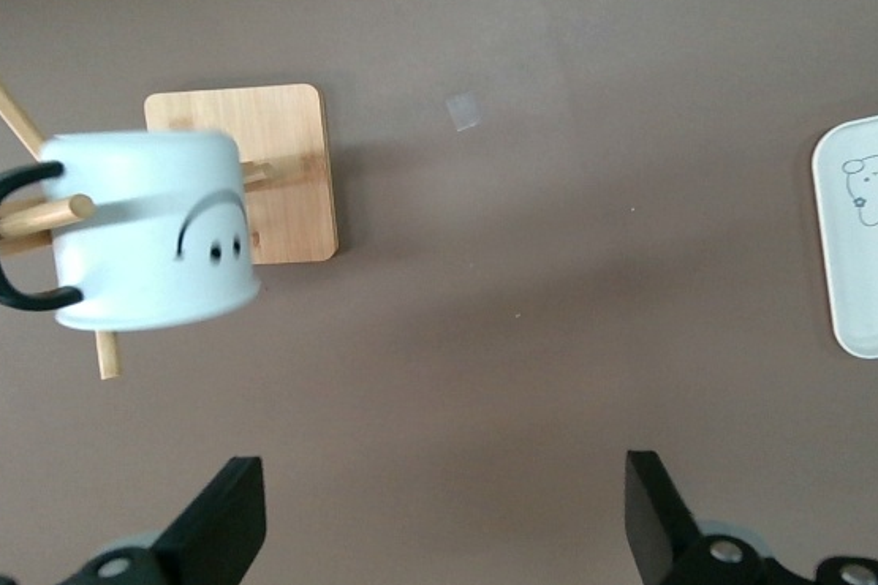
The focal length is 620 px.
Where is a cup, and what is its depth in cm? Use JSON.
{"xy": [160, 260], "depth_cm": 27.5}
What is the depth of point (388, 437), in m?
0.602
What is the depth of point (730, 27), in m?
0.519
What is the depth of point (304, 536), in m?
0.627
